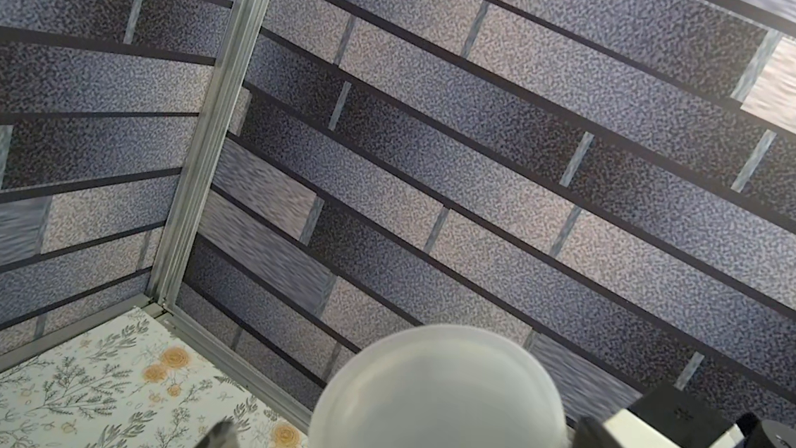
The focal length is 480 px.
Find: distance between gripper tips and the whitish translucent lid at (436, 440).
0.8 centimetres

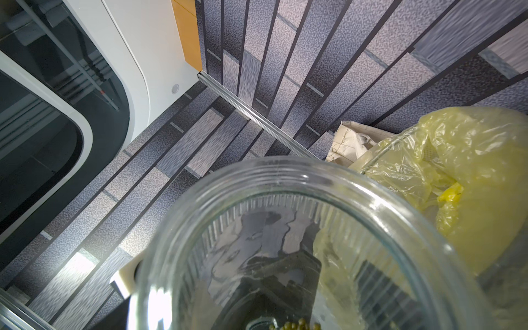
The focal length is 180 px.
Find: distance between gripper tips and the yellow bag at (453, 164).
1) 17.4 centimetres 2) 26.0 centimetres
2

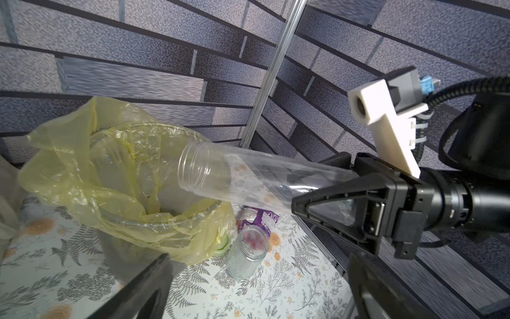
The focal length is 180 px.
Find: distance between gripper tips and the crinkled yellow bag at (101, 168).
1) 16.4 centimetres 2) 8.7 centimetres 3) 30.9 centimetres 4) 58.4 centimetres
3

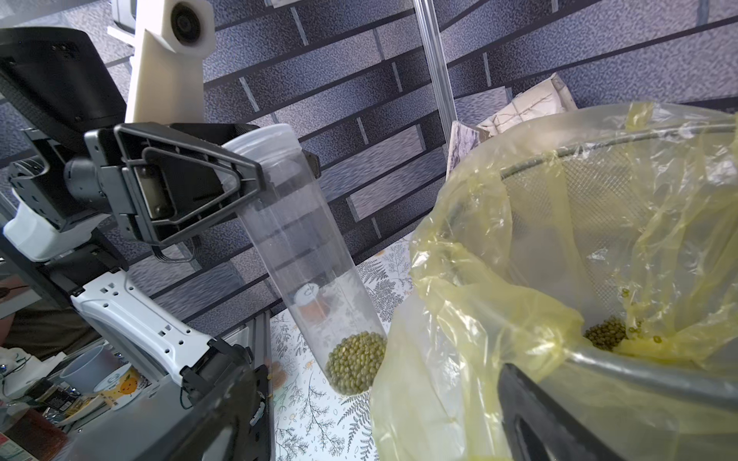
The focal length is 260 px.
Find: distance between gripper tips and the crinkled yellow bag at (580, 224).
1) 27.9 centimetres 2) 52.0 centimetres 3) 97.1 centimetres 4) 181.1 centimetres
1

